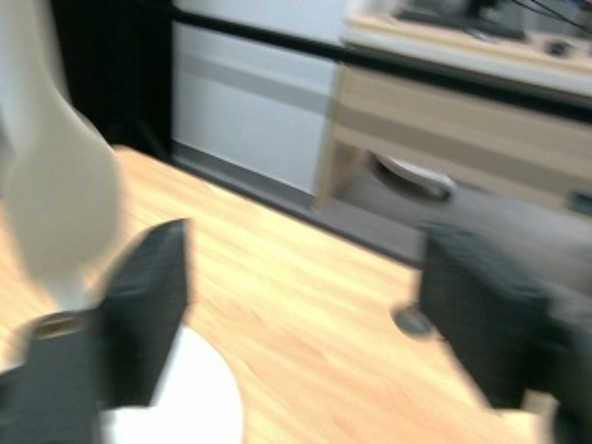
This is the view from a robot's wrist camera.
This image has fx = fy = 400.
**Question:** Camera-to-point at (239, 56) range, in metres?
**Answer:** Around 1.54 m.

**Question:** Let me know the depth of the point at (309, 156). I need it in metres.
**Answer:** I'd say 1.61 m.

**Question:** depth from camera for the point at (576, 161)
I need it in metres.
**Answer:** Maybe 1.26 m.

**Question:** Give me the range from the camera to the point at (511, 121). I need it in metres.
**Answer:** The camera is 1.28 m from the point at (511, 121).

